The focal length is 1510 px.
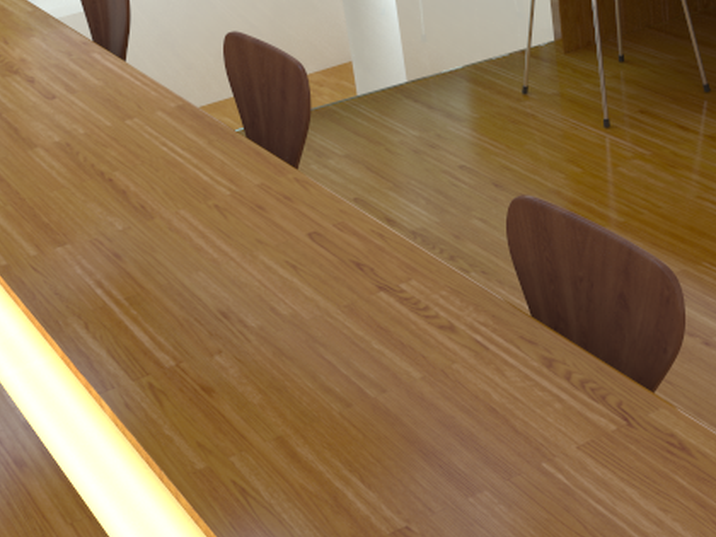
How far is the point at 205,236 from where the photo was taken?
2367mm

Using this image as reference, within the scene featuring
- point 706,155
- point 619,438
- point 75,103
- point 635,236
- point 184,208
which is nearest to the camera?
point 619,438

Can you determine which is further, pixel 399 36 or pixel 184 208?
pixel 399 36

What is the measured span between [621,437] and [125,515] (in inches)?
22.3

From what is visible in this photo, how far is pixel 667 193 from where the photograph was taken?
3.69 metres

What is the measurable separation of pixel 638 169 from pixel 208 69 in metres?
1.33

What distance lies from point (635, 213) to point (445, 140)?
2.55ft

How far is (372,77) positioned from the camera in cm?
465

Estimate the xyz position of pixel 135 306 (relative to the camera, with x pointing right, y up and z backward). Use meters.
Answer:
(-0.31, -0.05, -2.18)

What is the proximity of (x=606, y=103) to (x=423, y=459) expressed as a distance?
257cm

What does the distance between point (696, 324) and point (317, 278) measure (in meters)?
1.20

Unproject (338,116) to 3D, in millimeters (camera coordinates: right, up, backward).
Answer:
(-58, 456, -4532)

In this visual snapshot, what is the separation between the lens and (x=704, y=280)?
10.7 ft

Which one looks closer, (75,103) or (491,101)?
(75,103)

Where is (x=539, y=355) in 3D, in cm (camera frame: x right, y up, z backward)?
(23, -11, -188)

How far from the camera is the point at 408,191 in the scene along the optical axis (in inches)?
155

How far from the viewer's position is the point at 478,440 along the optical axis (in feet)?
5.68

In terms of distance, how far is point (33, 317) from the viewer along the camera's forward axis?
7.25ft

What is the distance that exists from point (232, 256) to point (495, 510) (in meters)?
0.80

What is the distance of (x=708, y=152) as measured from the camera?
388 cm

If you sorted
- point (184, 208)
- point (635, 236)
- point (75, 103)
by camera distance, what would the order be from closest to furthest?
point (184, 208) → point (75, 103) → point (635, 236)

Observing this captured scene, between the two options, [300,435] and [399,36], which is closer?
[300,435]

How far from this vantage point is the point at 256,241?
2321 millimetres
